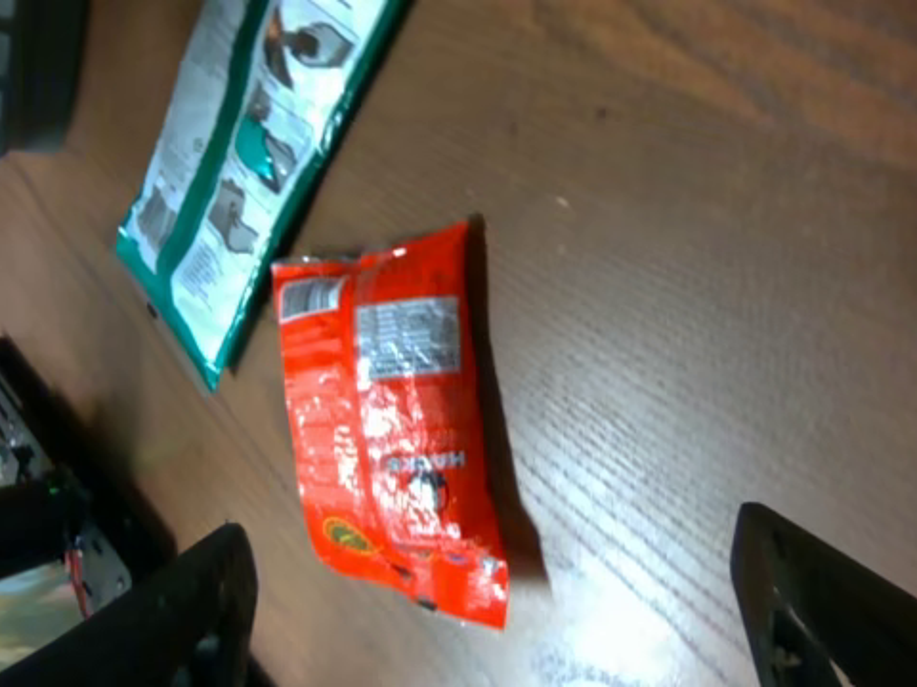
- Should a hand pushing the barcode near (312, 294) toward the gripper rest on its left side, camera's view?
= yes
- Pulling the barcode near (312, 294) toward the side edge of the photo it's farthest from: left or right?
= right
